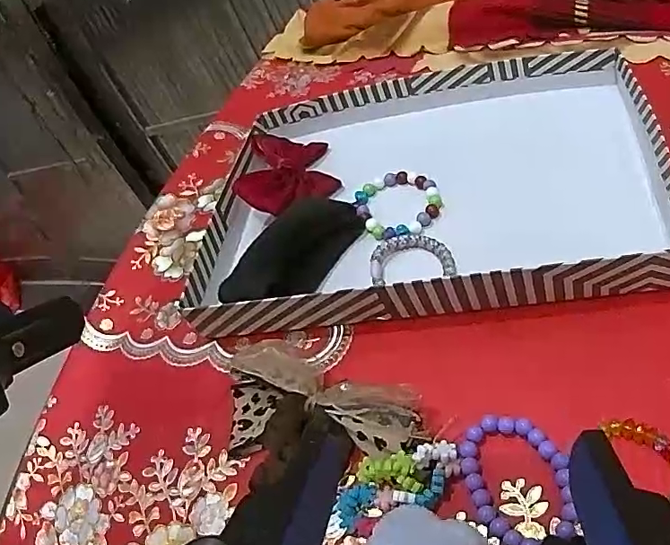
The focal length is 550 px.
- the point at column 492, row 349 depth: 30 centimetres
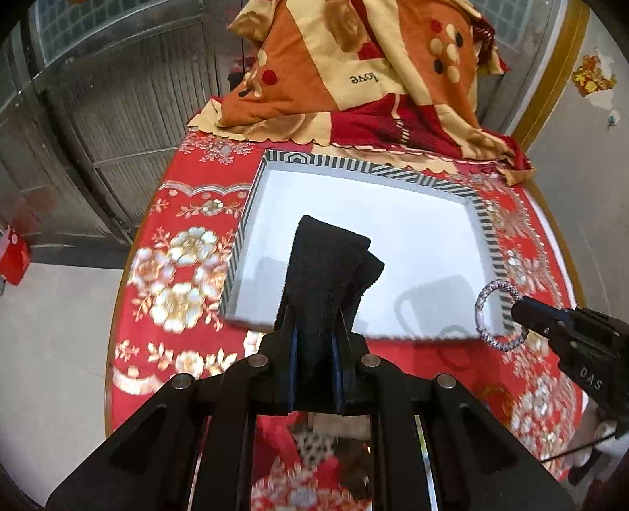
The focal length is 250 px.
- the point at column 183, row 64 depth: 44 centimetres
